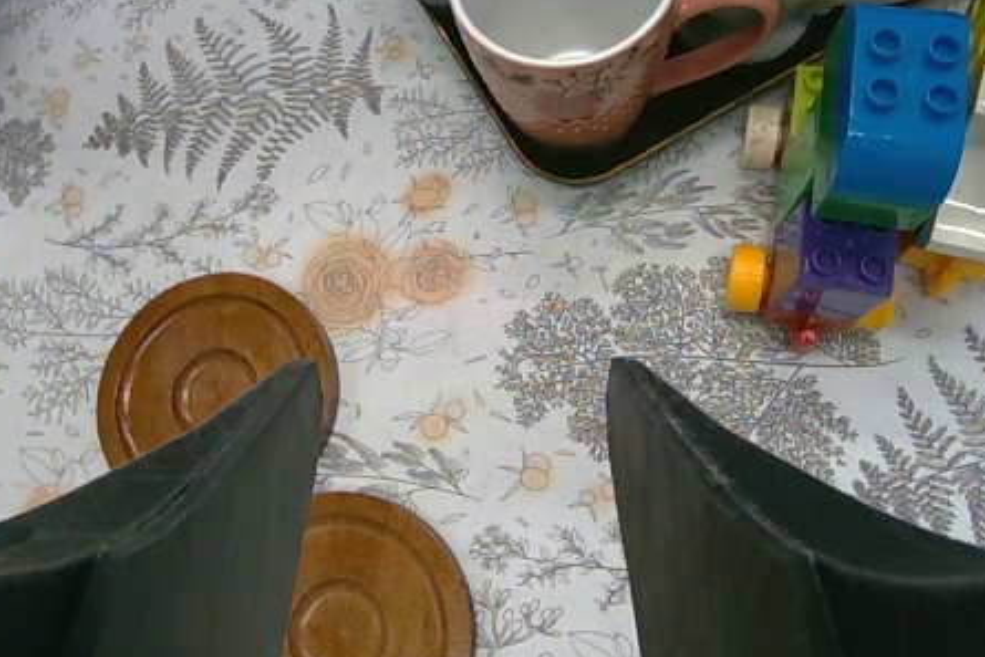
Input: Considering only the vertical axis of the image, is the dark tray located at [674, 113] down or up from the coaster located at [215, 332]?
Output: Up
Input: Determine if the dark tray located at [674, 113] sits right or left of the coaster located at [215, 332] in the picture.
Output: Right
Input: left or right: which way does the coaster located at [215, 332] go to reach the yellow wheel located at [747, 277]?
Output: Right
